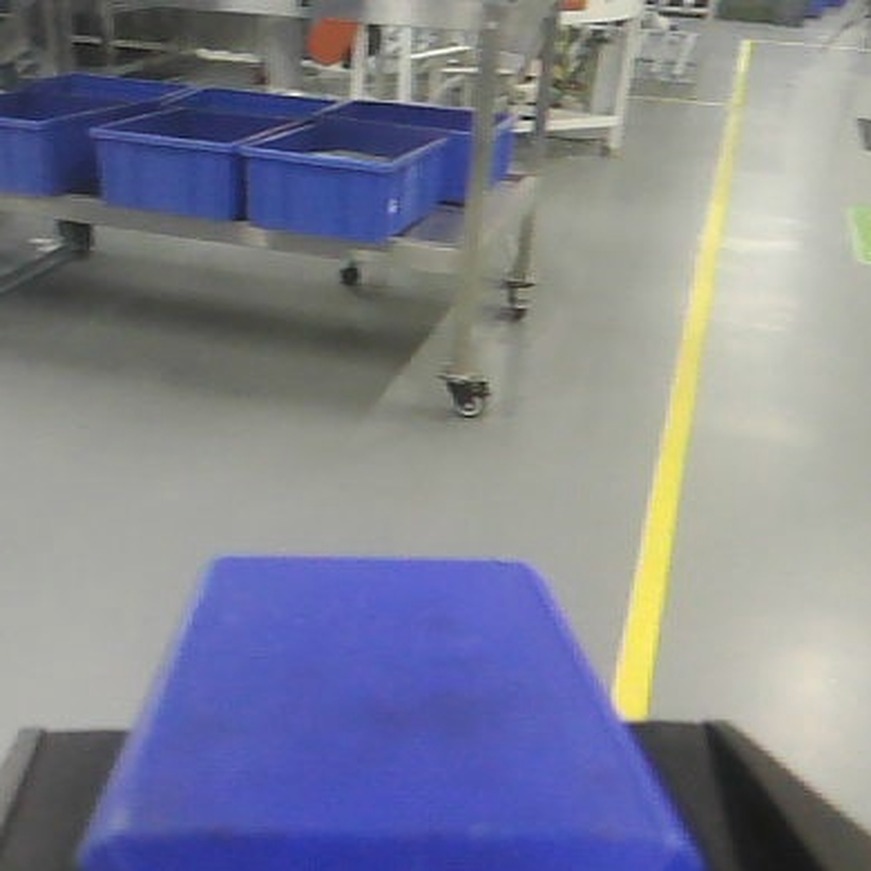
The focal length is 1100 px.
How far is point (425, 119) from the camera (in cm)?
279.5
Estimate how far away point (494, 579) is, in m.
0.12
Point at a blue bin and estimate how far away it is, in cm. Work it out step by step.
Position in the image: (387, 843)
Opposite edges: (94, 815), (675, 815)
Apparent size = 675 - 94 = 581 px
Real size ≈ 4.0 cm
Distance from the camera = focal length * real size / apparent size = 1100 * 4.0 / 581 = 7.6 cm
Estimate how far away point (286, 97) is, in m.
2.88
